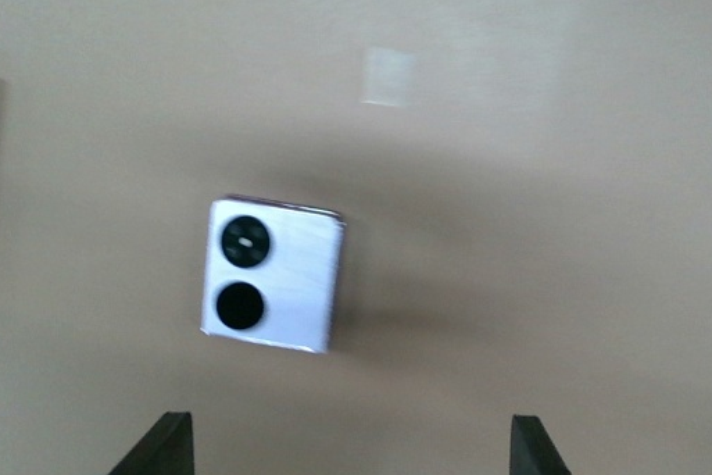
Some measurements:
can see the lavender phone: Yes
